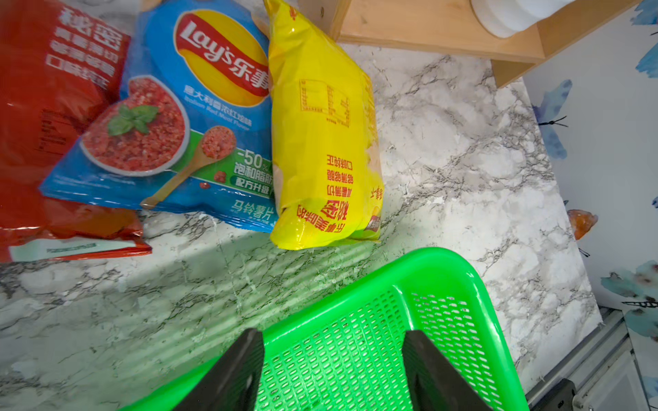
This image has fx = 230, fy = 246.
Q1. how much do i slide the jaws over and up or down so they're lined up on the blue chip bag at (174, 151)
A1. 0.115 metres to the left, 0.047 metres up

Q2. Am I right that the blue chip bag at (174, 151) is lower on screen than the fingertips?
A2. No

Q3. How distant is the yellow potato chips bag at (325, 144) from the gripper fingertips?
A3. Around 0.132 metres

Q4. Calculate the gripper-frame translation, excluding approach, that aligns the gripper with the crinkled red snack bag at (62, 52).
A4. 0.189 metres to the left, 0.107 metres up

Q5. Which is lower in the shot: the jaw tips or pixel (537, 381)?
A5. Pixel (537, 381)

